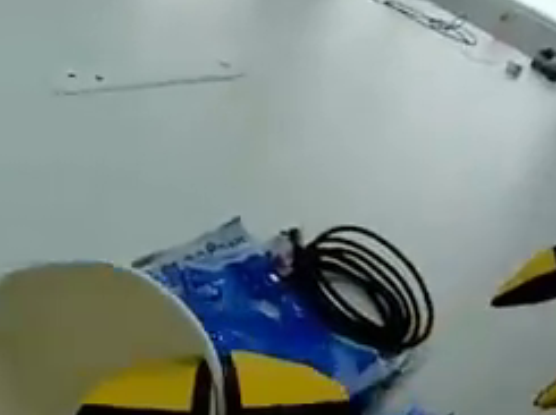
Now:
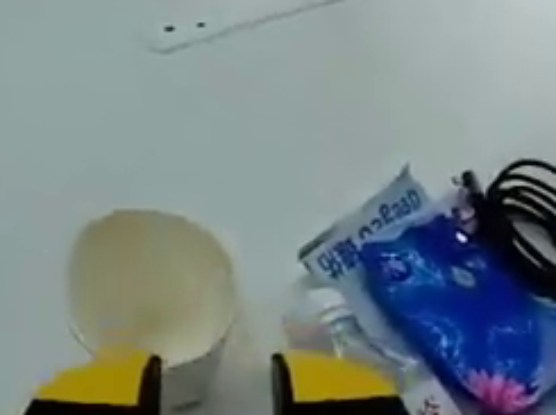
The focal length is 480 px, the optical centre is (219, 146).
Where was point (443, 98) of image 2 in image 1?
[298, 173]
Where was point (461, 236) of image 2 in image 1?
[274, 277]
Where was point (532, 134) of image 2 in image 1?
[375, 214]
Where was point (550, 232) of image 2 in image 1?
[366, 289]
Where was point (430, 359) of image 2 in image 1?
hidden
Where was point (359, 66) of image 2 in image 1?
[228, 136]
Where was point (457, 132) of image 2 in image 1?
[302, 202]
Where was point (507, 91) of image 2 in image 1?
[361, 176]
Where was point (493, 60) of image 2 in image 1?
[357, 149]
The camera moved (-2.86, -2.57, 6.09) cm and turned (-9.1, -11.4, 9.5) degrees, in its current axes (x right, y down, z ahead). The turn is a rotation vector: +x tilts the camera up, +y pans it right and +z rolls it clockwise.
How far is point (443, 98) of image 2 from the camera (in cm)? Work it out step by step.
In image 1: (298, 173)
Lens distortion: too large to triangulate
Depth ~ 39.0 cm
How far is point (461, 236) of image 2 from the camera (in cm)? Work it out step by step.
In image 1: (274, 277)
Lens distortion: too large to triangulate
Depth ~ 24.4 cm
